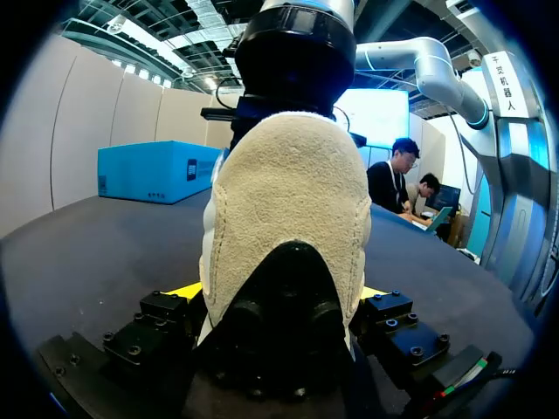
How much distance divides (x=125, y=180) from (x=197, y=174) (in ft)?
0.696

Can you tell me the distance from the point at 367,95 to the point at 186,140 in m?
2.399

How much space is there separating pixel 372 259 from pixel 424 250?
0.480 feet

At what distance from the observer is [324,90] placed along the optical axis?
9.9 centimetres

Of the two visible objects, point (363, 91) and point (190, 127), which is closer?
point (363, 91)

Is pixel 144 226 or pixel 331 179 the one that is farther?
pixel 144 226

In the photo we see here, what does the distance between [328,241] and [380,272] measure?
170 mm

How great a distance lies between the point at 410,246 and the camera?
272 mm

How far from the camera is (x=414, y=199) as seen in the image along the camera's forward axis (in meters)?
1.529

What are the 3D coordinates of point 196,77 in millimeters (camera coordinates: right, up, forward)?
(-2318, 3919, 3850)

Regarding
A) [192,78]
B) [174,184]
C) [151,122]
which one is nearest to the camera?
[174,184]

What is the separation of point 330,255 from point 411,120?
8.911 feet

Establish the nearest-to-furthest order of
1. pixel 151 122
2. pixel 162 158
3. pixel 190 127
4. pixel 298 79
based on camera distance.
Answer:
pixel 298 79 → pixel 162 158 → pixel 151 122 → pixel 190 127

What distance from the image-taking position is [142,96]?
1.444 metres

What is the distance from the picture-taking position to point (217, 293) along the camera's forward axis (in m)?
0.068

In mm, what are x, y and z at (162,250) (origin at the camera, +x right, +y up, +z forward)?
(-135, -42, 182)

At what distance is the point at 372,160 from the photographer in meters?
1.937

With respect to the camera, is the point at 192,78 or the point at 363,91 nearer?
the point at 363,91

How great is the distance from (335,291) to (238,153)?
0.212 feet

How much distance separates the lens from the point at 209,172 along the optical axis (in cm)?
57.1

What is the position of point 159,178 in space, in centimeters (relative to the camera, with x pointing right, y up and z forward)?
(-26.1, 7.8, 34.3)

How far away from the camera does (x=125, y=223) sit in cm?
22.6

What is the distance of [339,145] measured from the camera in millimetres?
66
